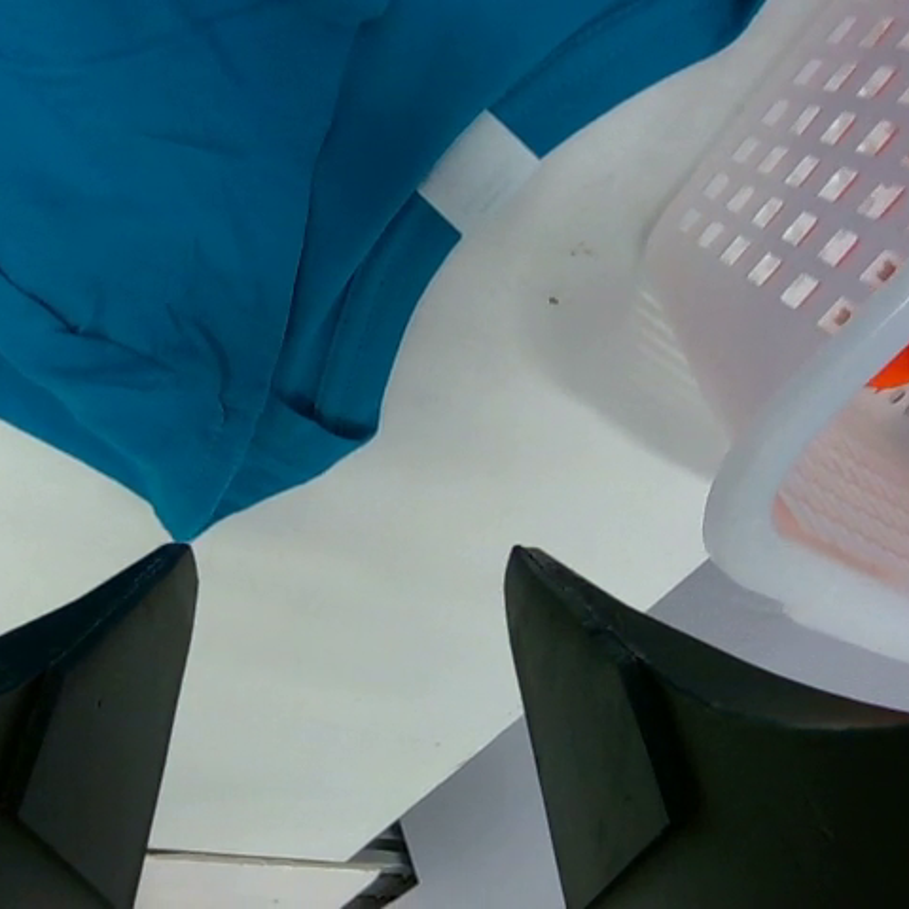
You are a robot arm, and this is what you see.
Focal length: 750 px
Input: Which side of the photo is the white slotted plastic basket @ <794, 269> on, right or left?
Output: right
Input: Would the white slotted plastic basket @ <794, 269> get closer to the centre if the camera's view shifted right?
Output: yes
